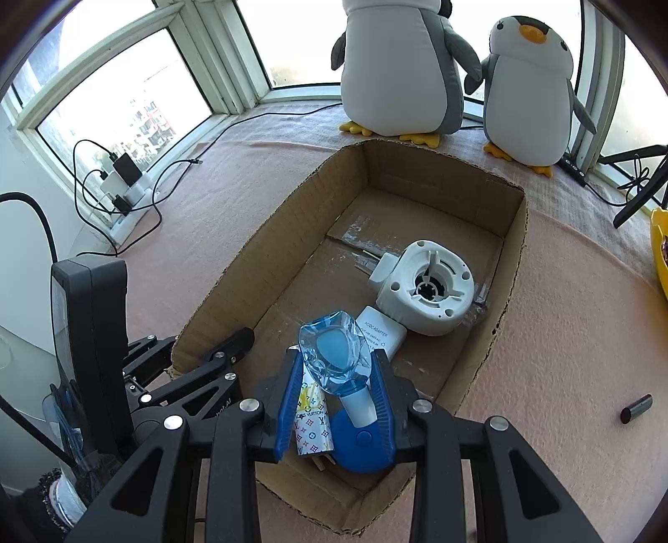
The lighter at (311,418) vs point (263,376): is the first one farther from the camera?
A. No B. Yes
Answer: A.
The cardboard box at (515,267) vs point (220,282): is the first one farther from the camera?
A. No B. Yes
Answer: A.
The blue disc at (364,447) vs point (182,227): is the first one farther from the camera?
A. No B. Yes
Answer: A.
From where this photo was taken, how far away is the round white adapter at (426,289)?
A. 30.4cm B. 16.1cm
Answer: B.
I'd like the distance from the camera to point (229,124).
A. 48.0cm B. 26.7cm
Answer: A.
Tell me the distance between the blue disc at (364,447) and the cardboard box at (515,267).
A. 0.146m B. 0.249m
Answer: A.
